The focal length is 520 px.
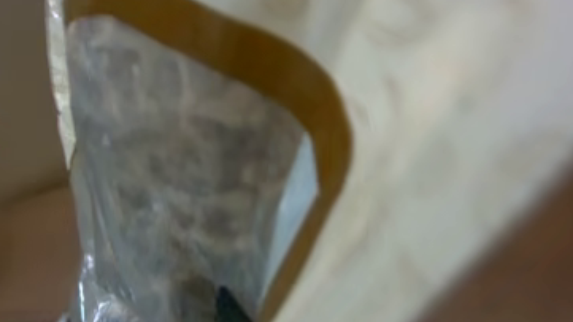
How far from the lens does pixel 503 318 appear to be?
13.05 inches

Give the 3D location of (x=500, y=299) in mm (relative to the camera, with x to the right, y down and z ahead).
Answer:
(130, 85, 339)

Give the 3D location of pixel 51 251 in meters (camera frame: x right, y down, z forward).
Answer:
(-0.279, 0.108, 0.577)

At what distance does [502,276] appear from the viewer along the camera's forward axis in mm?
347

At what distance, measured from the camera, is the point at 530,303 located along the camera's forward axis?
13.01 inches

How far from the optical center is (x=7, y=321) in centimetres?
53.7

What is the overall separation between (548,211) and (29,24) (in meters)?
0.458

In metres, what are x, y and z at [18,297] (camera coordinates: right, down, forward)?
(-0.309, 0.158, 0.554)

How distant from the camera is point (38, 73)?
0.511 m

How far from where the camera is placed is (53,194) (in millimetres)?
651

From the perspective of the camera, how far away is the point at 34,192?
0.670 meters

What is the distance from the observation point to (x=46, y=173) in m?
0.639

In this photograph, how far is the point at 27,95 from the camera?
0.535 m
